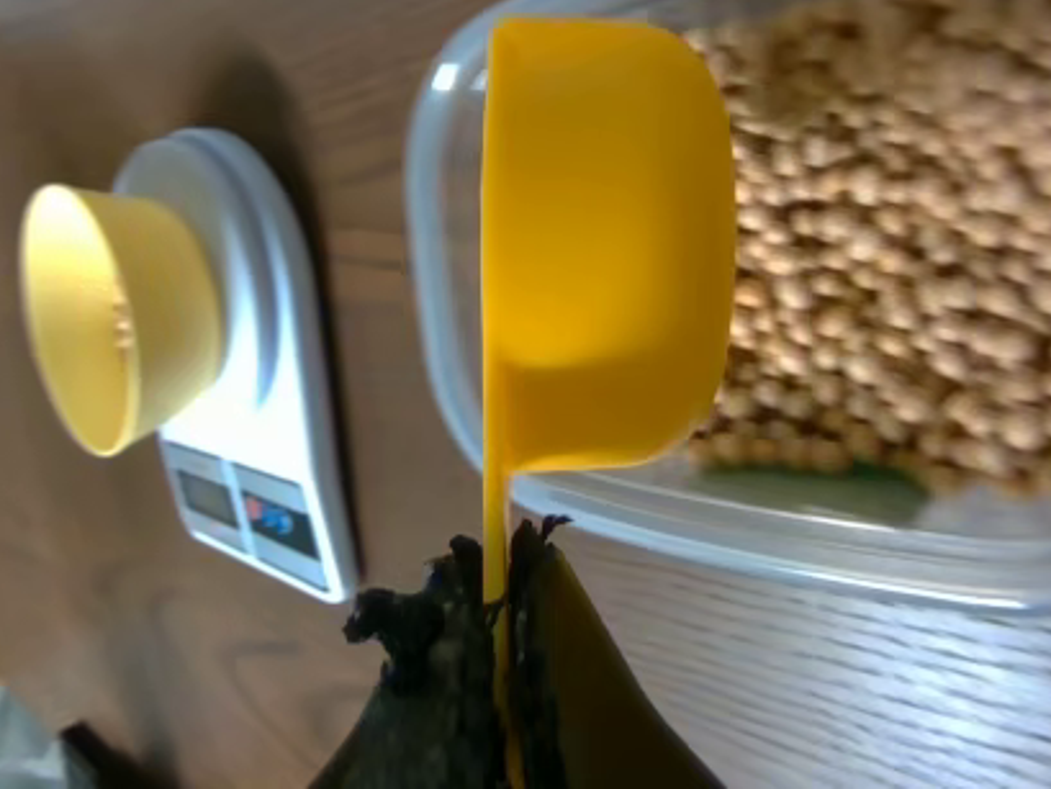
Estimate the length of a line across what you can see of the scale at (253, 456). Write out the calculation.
True size ≈ 21.6 cm
Edges: (196, 130), (275, 575)
Size in pixels = √((275 - 196)² + (575 - 130)²) = 452 px
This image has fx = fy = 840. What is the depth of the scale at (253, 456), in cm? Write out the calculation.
Distance from the camera = focal length · true size / size in pixels = 840 · 21.6 / 452 = 40.1 cm
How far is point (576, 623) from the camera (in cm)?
7.5
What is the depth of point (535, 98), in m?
0.098
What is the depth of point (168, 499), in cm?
53.3
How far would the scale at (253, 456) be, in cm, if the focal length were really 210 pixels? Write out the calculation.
Distance from the camera = focal length · true size / size in pixels = 210 · 21.6 / 452 = 10.0 cm
